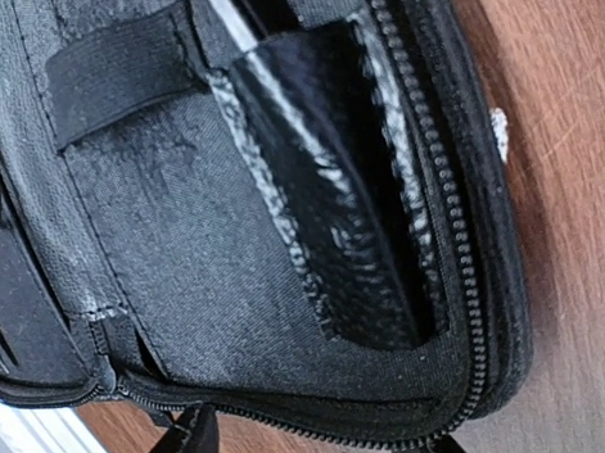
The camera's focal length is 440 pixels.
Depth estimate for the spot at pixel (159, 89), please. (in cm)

Around 7.3 centimeters.

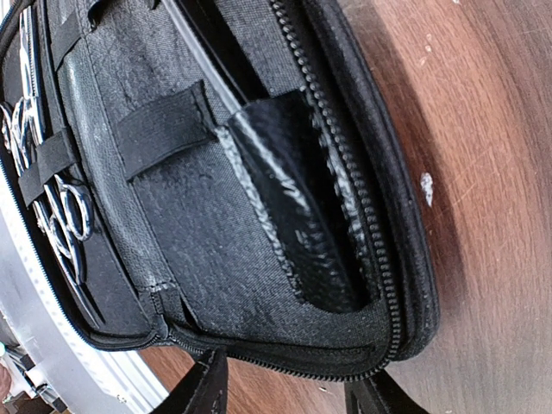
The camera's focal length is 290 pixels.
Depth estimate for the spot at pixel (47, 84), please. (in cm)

Around 10.4 centimeters.

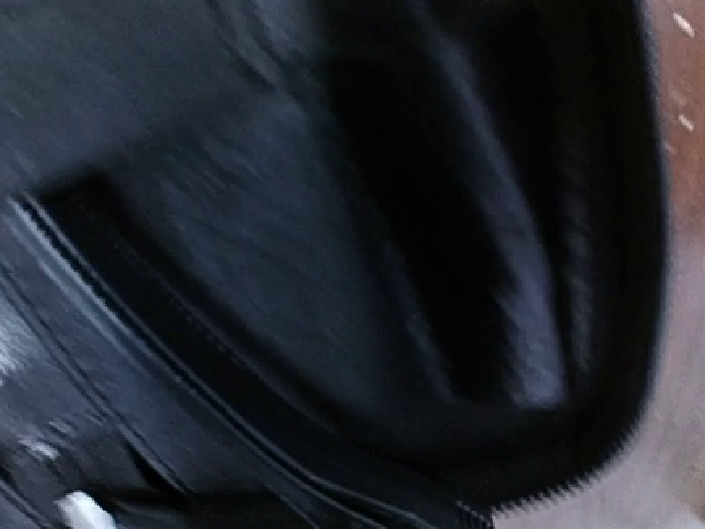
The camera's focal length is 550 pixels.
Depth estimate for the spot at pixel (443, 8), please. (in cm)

Around 7.4 centimeters.

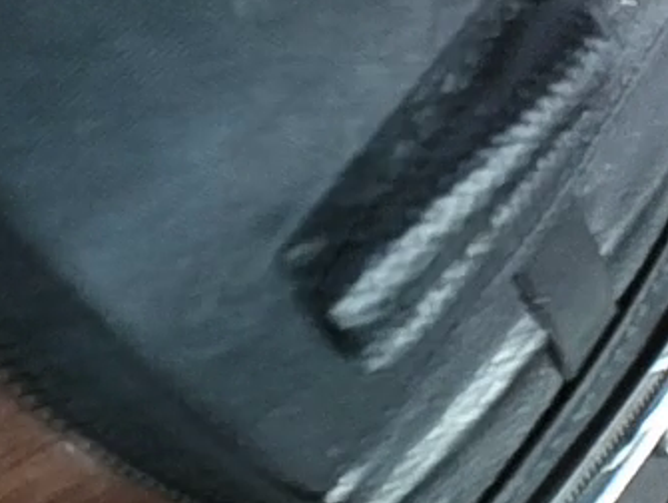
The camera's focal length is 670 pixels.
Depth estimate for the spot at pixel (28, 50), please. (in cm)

Around 6.2 centimeters.

